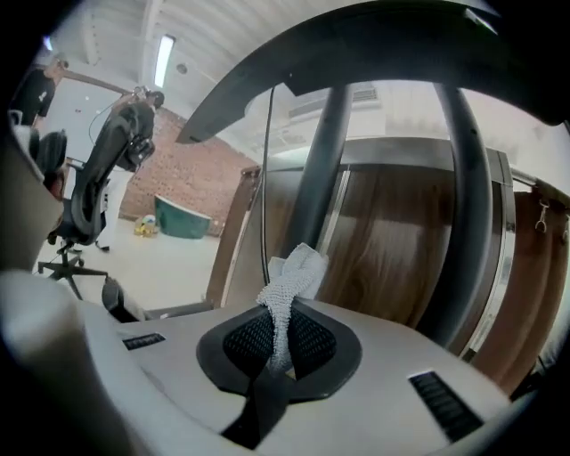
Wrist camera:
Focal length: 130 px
Estimate the camera's range to the spot at x=186, y=158. Answer in cm. Format: JSON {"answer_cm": 262.0}
what is distance of the spot at x=334, y=124 to the camera
Answer in cm. Format: JSON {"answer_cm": 18.2}
How much deeper does the spot at x=371, y=198 sit in the image than the knitted cloth at x=289, y=285, in cm? Format: JSON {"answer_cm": 16.5}
What's the z-distance of the spot at x=379, y=275 from the camera, in cm? Format: JSON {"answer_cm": 22.6}
What's the range from the camera to the spot at x=249, y=178, in cm? Format: JSON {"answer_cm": 69.4}
Can you tell me which is farther away, the spot at x=410, y=228 or the spot at x=203, y=163? Format: JSON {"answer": "spot at x=203, y=163"}
Between the spot at x=410, y=228 and the knitted cloth at x=289, y=285, how far is it, in cm? Format: JSON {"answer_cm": 26.2}
